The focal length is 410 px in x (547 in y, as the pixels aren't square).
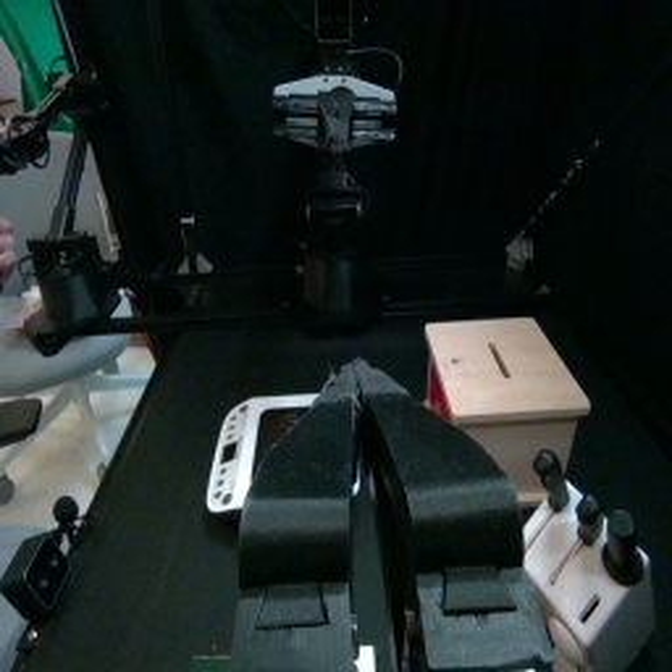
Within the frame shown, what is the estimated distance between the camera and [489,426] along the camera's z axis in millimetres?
436

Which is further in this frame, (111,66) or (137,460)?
(111,66)

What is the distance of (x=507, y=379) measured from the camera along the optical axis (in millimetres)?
463

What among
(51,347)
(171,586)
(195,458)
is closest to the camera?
(171,586)

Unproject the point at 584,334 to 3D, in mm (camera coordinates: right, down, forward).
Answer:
(448, -3, 736)

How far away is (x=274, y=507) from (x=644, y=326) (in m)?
0.719

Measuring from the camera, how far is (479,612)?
6.7cm

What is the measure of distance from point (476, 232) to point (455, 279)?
10.0 centimetres

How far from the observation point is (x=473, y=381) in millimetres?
463

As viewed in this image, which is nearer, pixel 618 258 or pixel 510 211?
pixel 618 258

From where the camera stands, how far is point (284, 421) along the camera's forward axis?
56.4cm

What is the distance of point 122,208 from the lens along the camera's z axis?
844 millimetres

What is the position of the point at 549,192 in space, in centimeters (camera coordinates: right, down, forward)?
(44.3, -22.3, 84.5)

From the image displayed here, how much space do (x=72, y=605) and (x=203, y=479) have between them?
0.550ft

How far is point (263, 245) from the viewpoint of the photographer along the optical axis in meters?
0.915

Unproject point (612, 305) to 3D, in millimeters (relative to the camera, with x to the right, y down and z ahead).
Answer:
(461, -39, 678)

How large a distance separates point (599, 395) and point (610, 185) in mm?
261

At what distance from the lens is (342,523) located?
0.234ft

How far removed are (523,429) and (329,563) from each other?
42.3cm

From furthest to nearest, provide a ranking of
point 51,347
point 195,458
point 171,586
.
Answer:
point 51,347 > point 195,458 > point 171,586

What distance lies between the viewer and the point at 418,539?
7.2 cm

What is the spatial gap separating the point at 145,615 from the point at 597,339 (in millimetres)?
738
